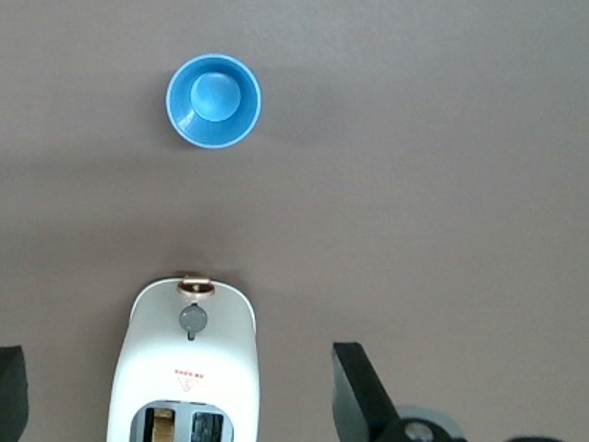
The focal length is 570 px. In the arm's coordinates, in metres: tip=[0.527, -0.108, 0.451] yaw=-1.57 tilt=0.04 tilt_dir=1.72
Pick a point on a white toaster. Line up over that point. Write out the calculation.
White toaster: at (191, 385)
Spot straight below the gripper: (220, 153)
Error right in the picture ~ -0.022 m
Error up in the picture ~ -0.176 m
Picture right, in the arm's axes = (cos(yaw), sin(yaw)) = (cos(-1.57), sin(-1.57)) = (0.001, -1.000)
Picture up, in the arm's axes = (-sin(yaw), cos(yaw)) = (1.000, 0.001)
Move = error right * picture right + error up * picture up = -0.022 * (0.001, -1.000) + (-0.176) * (1.000, 0.001) = (-0.176, 0.022) m
Goal = tip + move = (0.527, -0.108) + (-0.176, 0.022) = (0.351, -0.086) m
Distance to move = sqrt((-0.176)**2 + 0.022**2) = 0.177 m
Already lined up (within 0.02 m)? 0.177 >= 0.02, so no
